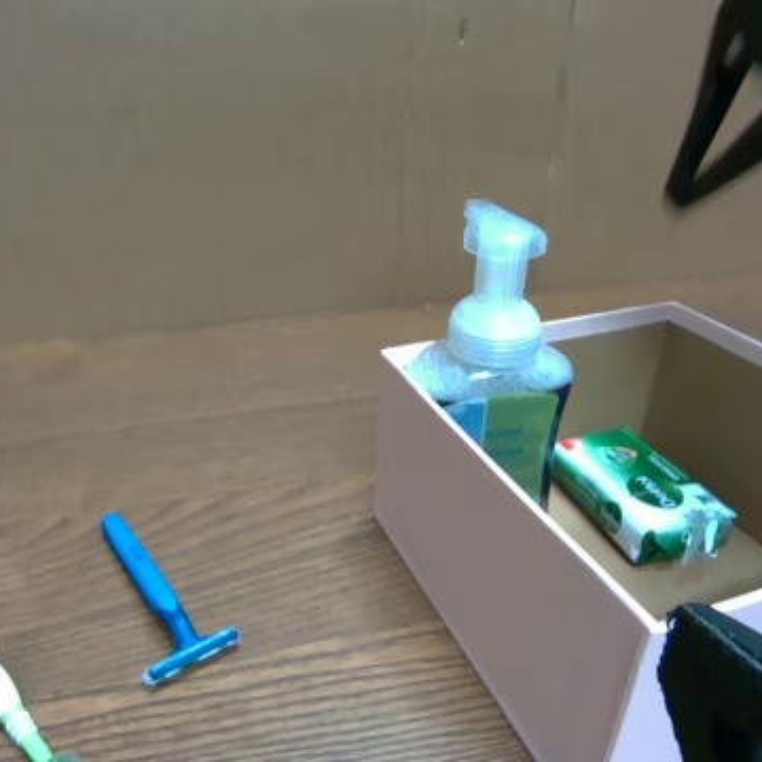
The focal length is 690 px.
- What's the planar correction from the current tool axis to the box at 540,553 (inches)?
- You'd move 2.8 in right and 3.1 in down.
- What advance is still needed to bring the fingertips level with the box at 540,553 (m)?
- Around 0.109 m forward.
